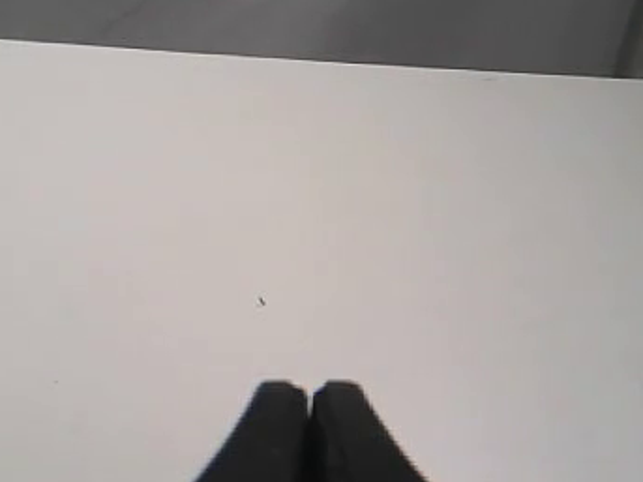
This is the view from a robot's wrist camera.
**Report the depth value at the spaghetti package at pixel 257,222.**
spaghetti package not visible

**Estimate the camera's range to the bare white bench at pixel 486,237.**
roughly 19in

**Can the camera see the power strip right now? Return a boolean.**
false

